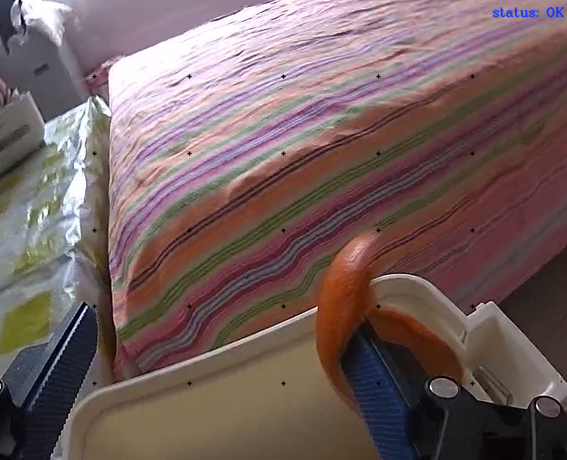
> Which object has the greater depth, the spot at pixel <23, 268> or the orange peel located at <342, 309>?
spot at pixel <23, 268>
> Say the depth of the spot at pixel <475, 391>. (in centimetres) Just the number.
16.7
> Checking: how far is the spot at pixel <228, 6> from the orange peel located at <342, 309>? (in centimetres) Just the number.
278.1
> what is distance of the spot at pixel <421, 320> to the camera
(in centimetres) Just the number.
19.6
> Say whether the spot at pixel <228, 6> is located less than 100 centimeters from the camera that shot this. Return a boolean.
False
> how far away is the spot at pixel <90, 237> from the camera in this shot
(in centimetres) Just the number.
37.8
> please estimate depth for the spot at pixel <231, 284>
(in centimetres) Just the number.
32.0
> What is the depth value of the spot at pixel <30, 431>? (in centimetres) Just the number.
5.9
